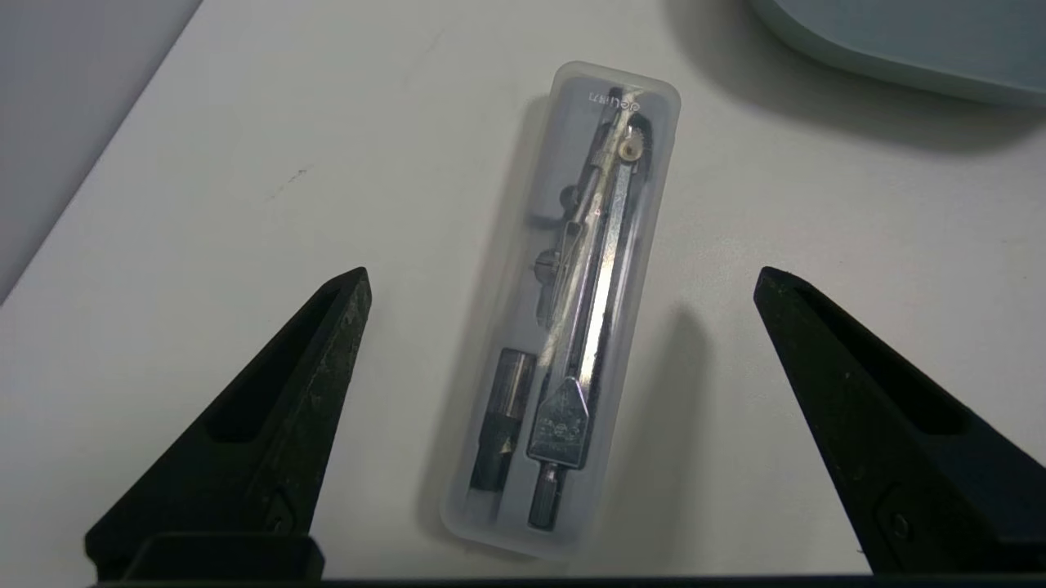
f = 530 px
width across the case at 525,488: 4 cm
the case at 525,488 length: 13 cm
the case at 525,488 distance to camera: 13 cm
